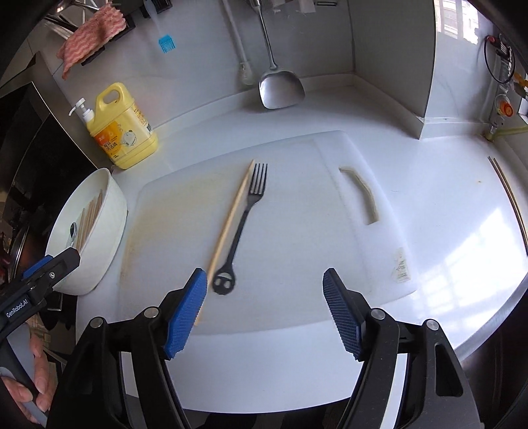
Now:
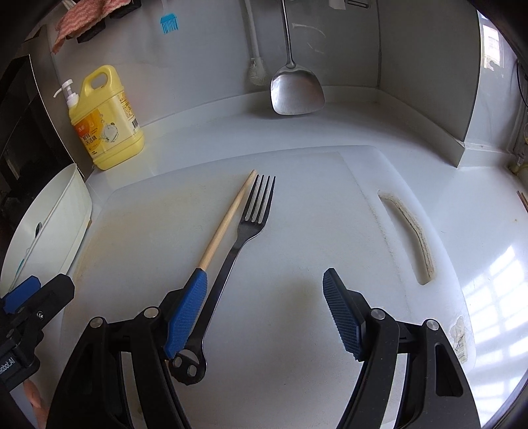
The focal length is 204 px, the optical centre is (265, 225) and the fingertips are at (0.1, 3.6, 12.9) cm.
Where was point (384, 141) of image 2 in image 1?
[354, 124]
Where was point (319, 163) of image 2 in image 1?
[298, 149]
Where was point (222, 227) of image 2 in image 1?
[235, 201]
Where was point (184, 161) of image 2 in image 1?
[198, 155]
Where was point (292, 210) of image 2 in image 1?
[280, 185]
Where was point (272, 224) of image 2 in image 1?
[268, 195]
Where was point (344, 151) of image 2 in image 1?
[318, 138]
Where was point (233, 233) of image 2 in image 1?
[243, 203]
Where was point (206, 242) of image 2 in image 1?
[227, 210]
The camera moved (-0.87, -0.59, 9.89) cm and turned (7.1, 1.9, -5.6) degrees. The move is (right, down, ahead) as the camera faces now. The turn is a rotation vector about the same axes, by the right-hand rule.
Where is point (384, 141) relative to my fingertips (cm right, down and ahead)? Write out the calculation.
Same point in image 1: (354, 124)
Lens distortion: too large to triangulate
Depth by eye ~ 24.8 cm
Right of the camera ~ 17.9 cm
Down from the camera ~ -12.6 cm
From the fingertips = (right, down, depth) - fingertips = (17.9, -12.6, 24.8) - (0.1, 3.6, 12.9) = (17.8, -16.2, 11.9) cm
Is that point where the fingertips would close? no
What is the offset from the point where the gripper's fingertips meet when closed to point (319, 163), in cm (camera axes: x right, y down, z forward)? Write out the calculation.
Same point in image 1: (298, 149)
Lens distortion: small
Corrected for the turn = (298, 149) rotated by (-7.1, -1.9, 5.6) degrees = (296, 180)
Shift in x = 296 - 319 = -23 px
Pixels from centre = 296 - 265 = 31 px
Depth = (focal length * move right - pixels from centre * move ahead) / shift = (204 * (-0.87) - 31 * 9.89) / (-23) = (-177.48 - 306.59) / (-23) = -484.07 / (-23) = 21.0 cm
Right of the camera ~ 5.9 cm
Down from the camera ~ -6.8 cm
From the fingertips = (right, down, depth) - fingertips = (5.9, -6.8, 21.0) - (0.1, 3.6, 12.9) = (5.8, -10.4, 8.1) cm
Is that point where the fingertips would close? no
